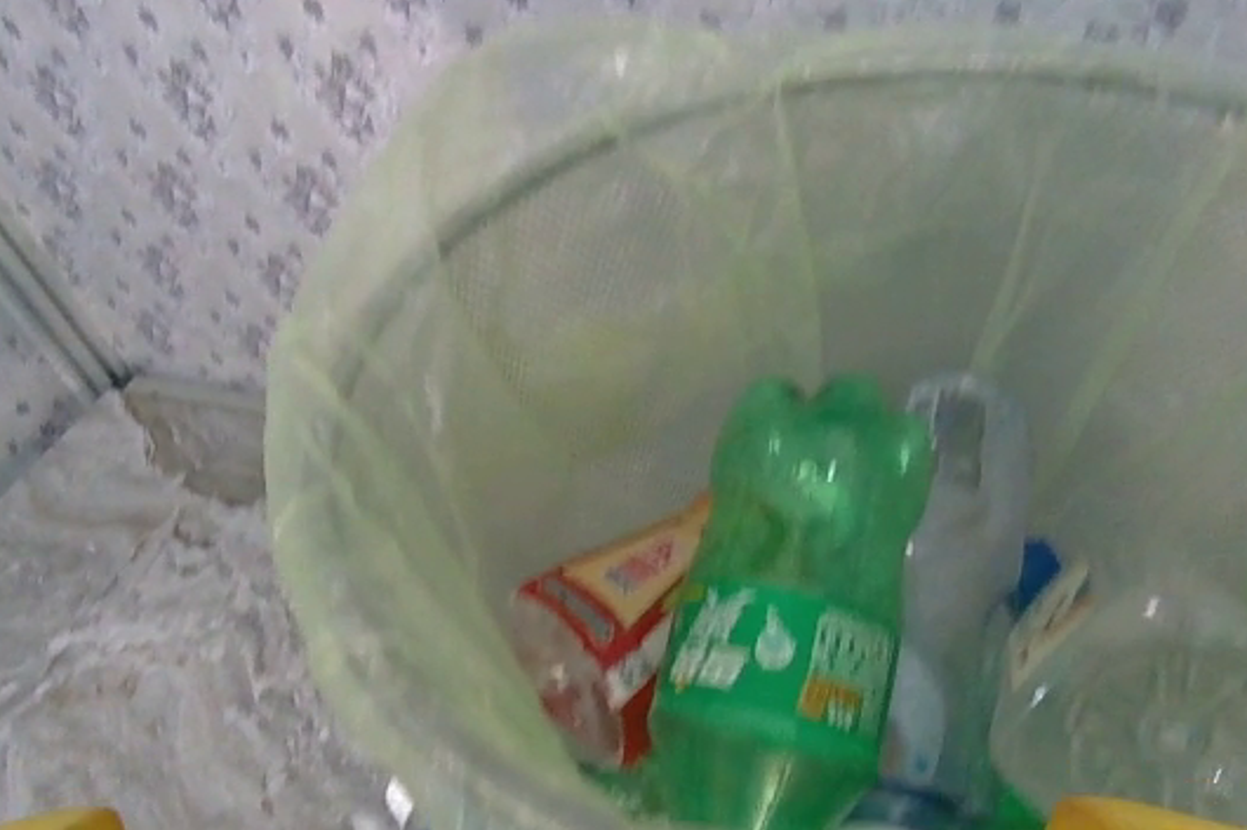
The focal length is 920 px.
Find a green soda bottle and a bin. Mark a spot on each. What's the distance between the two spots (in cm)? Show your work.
Green soda bottle: at (768, 723), depth ≈ 22.4 cm
Bin: at (627, 219), depth ≈ 30.1 cm
Gap in the image plane ≈ 15.0 cm
Depth gap = 30.1 - 22.4 = 7.7 cm
Straight-line distance = √(gap in the image plane² + depth gap²) = √(15.0² + 7.7²) = 16.9 cm
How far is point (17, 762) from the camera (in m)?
0.525
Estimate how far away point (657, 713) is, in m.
0.248
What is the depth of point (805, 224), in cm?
31.4
